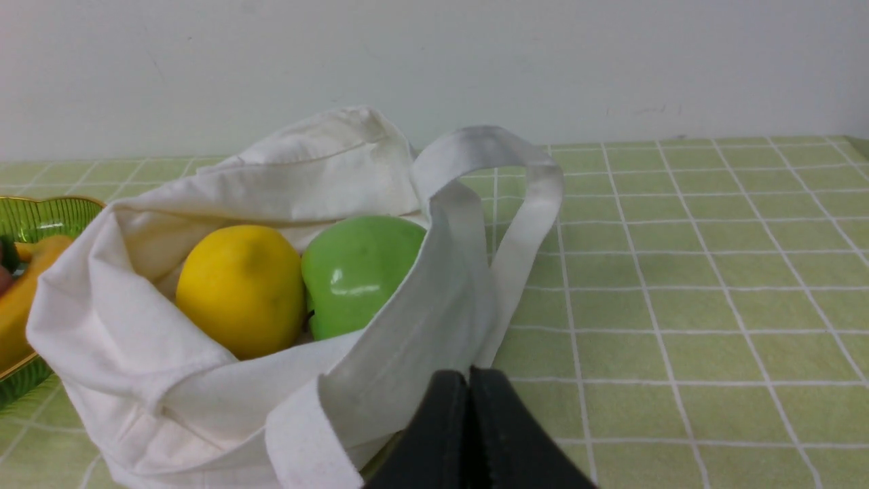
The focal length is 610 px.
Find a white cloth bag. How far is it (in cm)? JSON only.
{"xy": [204, 420], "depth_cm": 25.6}
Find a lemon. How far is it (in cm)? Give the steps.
Pixel: (239, 294)
Edges: (194, 247), (301, 328)
Apparent span = sqrt((301 - 194)^2 + (328 - 247)^2) = 134 px
Actual span: about 6.7 cm
Depth = focal length * actual span / apparent span = 610 * 6.7 / 134 = 30.5 cm
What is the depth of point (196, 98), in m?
0.58
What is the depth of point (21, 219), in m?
0.47
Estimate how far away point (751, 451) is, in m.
0.29
